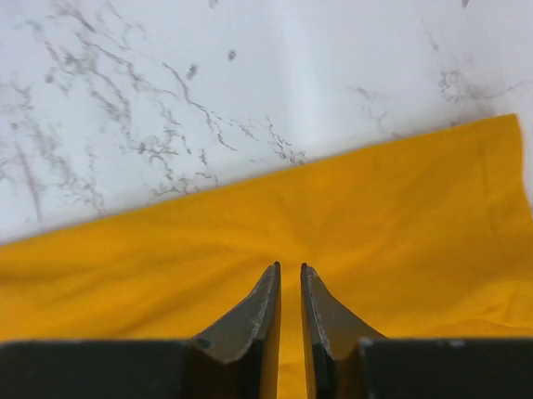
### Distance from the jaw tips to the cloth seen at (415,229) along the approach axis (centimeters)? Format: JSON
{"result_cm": 5.2}

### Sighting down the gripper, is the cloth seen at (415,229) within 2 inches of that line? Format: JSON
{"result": false}

